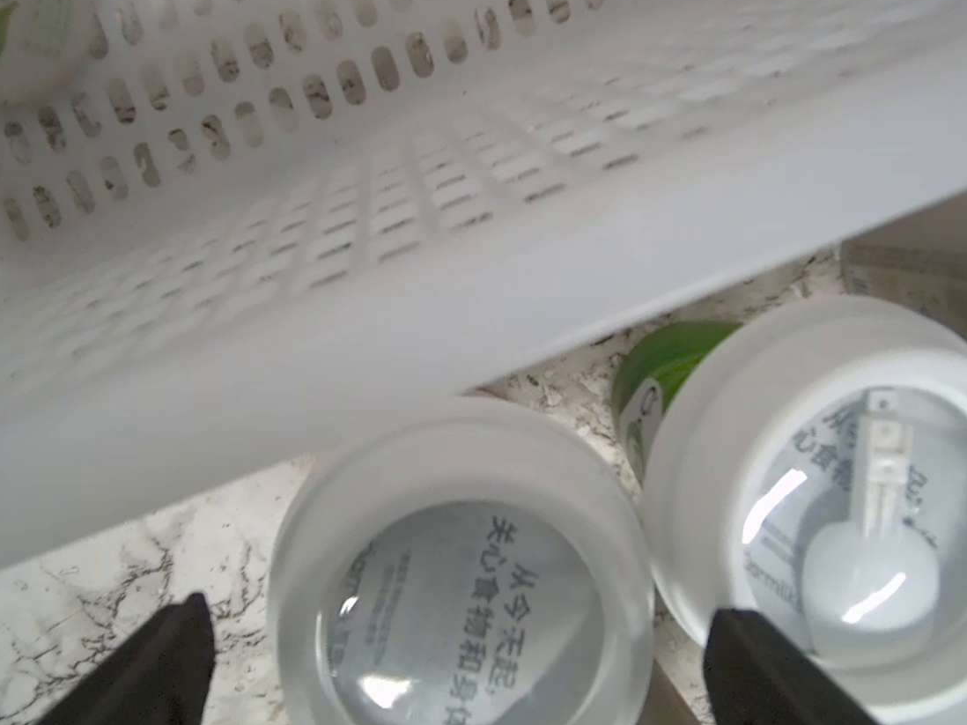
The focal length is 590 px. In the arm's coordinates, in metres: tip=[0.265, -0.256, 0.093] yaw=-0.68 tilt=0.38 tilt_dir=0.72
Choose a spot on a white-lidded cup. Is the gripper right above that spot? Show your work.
White-lidded cup: pixel (527, 559)
Going straight down, the gripper lands at: (455, 628)
Error right in the image ≈ 0.012 m
Error up in the image ≈ 0.011 m
Image right, in the arm's axes = (cos(yaw), sin(yaw)) = (cos(-0.68), sin(-0.68)) = (0.778, -0.629)
Image up, in the arm's axes = (-sin(yaw), cos(yaw)) = (0.629, 0.778)
Move = error right × image right + error up × image up = 0.012 × (0.778, -0.629) + 0.011 × (0.629, 0.778) = (0.016, 0.001) m
Target = tip + move = (0.265, -0.256) + (0.016, 0.001) = (0.281, -0.255) m
Distance to move = √(0.016² + 0.001²) = 0.016 m
Lined up (within 0.02 m)? 0.016 < 0.02, so yes
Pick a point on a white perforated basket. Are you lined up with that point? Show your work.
White perforated basket: pixel (544, 38)
Going straight down, the gripper lands at: (455, 628)
Error right in the image ≈ 0.028 m
Error up in the image ≈ 0.108 m
Image right, in the arm's axes = (cos(yaw), sin(yaw)) = (cos(-0.68), sin(-0.68)) = (0.778, -0.629)
Image up, in the arm's axes = (-sin(yaw), cos(yaw)) = (0.629, 0.778)
Move = error right × image right + error up × image up = 0.028 × (0.778, -0.629) + 0.108 × (0.629, 0.778) = (0.090, 0.066) m
Target = tip + move = (0.265, -0.256) + (0.090, 0.066) = (0.355, -0.190) m
Distance to move = √(0.090² + 0.066²) = 0.112 m
Lined up (within 0.02 m)? 0.112 ≥ 0.02, so no
